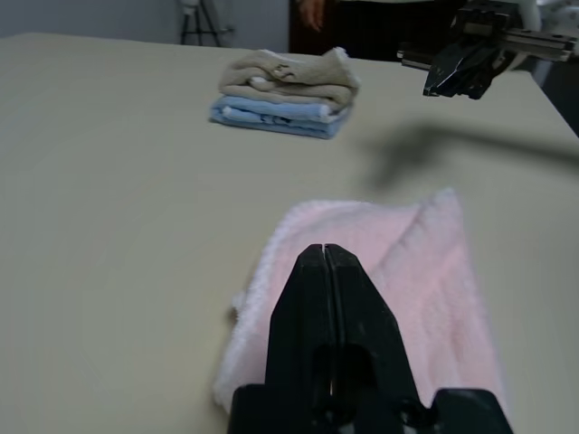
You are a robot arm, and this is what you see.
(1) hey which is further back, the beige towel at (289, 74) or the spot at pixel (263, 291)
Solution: the beige towel at (289, 74)
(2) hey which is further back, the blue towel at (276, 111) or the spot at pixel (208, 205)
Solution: the blue towel at (276, 111)
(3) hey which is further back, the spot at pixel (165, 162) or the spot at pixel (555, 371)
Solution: the spot at pixel (165, 162)
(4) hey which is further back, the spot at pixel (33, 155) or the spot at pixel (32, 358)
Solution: the spot at pixel (33, 155)
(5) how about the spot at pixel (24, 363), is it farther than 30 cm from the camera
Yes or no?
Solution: no
